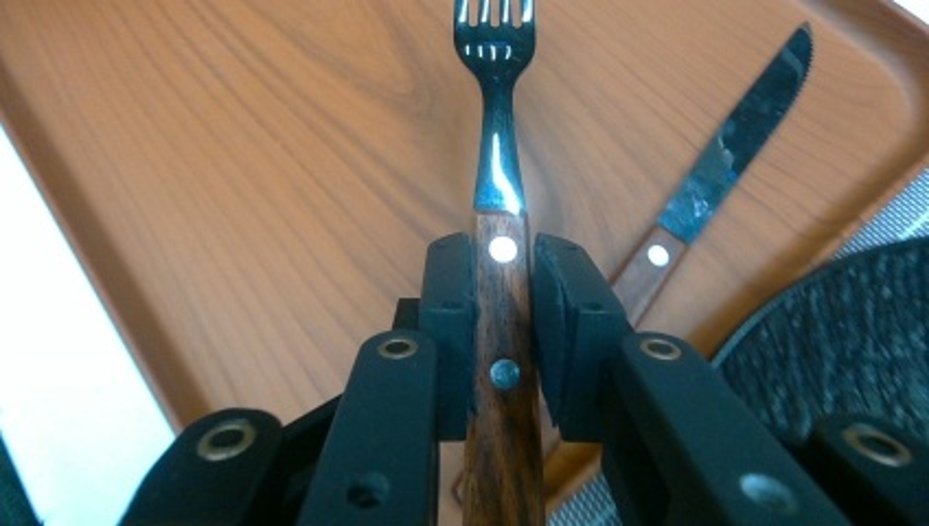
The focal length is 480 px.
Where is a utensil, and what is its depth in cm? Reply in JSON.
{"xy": [743, 132], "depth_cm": 15.8}
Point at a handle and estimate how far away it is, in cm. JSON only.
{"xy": [500, 446], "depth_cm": 8.6}
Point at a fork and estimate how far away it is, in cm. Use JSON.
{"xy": [494, 40], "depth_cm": 12.3}
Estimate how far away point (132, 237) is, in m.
0.16
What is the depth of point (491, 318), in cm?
9.3
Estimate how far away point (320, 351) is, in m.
0.14
